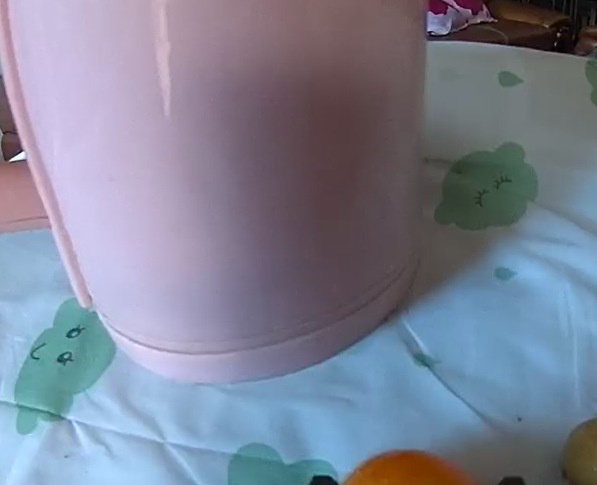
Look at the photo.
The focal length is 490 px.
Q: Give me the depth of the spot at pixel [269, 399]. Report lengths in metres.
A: I'd say 0.14 metres.
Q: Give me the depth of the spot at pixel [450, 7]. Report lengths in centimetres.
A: Looks like 237 centimetres.
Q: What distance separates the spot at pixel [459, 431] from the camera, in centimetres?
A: Approximately 12 centimetres.
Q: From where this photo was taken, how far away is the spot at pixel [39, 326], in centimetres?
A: Close to 19 centimetres.
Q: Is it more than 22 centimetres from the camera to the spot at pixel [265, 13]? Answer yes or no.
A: No
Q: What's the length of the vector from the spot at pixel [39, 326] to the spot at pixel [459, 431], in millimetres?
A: About 173 millimetres apart.
